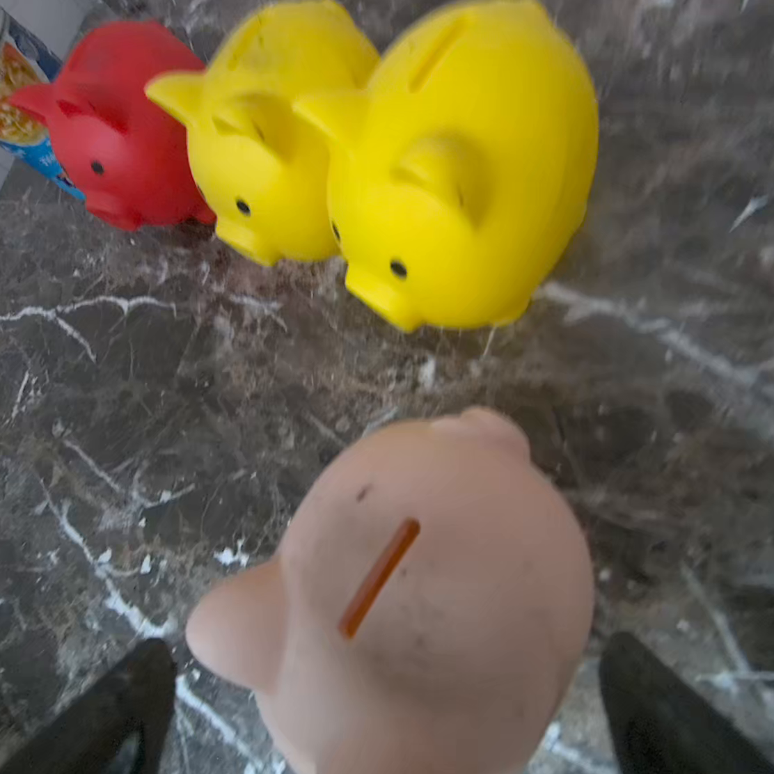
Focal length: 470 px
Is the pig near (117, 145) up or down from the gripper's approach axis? Go up.
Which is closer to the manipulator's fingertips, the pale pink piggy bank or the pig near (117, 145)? Closest is the pale pink piggy bank.
